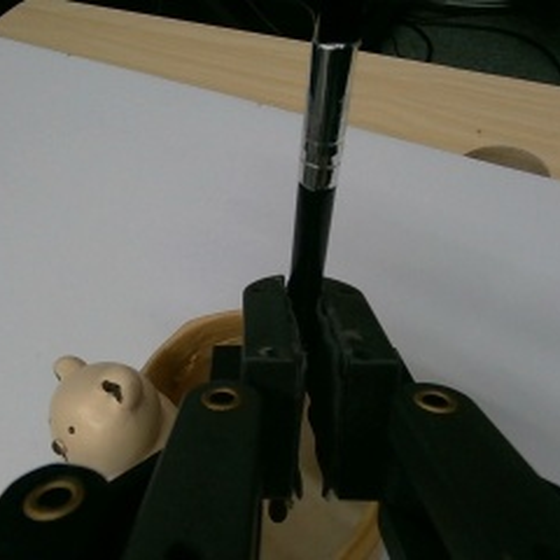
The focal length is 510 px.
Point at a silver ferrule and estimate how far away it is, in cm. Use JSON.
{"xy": [325, 127], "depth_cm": 7.7}
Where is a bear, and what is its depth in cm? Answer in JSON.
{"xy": [110, 418], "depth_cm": 11.0}
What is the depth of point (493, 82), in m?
0.31
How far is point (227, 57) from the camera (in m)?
0.40
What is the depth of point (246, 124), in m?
0.32
